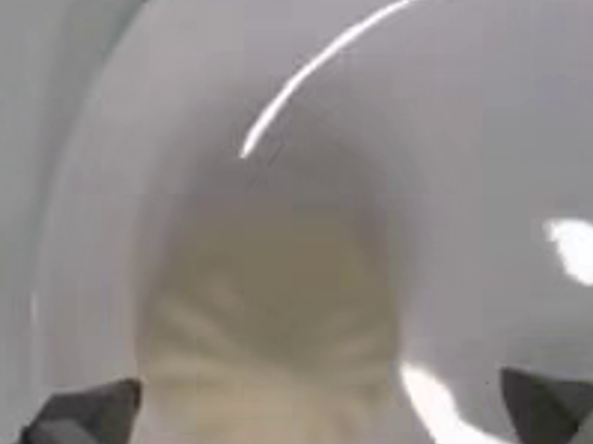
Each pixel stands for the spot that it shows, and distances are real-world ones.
Measured point to point, pixel 445,302 and pixel 299,287 are 4.7 cm apart.
From where the picture was taken, pixel 478,373 is about 31.6 cm away.
Pixel 28,159 appears at a camera distance of 31.9 cm.
The picture puts pixel 302,436 at a depth of 30.5 cm.
